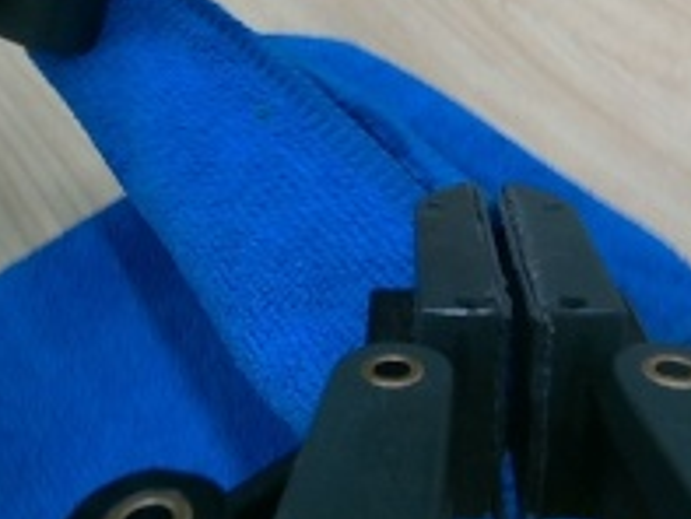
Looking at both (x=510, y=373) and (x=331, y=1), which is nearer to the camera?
(x=510, y=373)

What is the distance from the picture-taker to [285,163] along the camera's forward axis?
0.402 feet

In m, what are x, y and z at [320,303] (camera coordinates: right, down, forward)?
(-0.003, 0.006, 0.108)

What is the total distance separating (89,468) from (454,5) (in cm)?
19.3

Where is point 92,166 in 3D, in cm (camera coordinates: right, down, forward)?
(-7.9, -3.0, 24.9)

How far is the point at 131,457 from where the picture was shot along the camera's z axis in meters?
0.17

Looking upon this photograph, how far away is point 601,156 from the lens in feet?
0.72

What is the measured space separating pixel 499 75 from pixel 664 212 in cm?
7.4

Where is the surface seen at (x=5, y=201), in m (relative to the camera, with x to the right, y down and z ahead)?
(-0.104, -0.018, 0.245)

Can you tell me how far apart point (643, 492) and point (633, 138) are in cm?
18.2

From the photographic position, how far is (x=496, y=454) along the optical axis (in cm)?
7.7

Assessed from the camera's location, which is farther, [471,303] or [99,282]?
[99,282]

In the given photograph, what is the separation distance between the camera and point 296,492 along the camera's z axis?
0.06 meters

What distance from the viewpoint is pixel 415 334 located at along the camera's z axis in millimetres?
77

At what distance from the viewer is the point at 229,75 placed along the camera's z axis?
14.6 cm

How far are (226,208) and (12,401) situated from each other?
0.290 feet

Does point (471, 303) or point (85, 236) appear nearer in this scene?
point (471, 303)

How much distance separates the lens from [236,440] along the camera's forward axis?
0.17 metres

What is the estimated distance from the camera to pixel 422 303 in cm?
7.7

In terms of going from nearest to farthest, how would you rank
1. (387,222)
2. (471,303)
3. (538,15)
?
1. (471,303)
2. (387,222)
3. (538,15)

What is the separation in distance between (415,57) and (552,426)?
201 millimetres

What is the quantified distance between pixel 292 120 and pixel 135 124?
43 millimetres

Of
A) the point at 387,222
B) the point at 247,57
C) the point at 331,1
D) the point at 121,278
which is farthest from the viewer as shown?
the point at 331,1
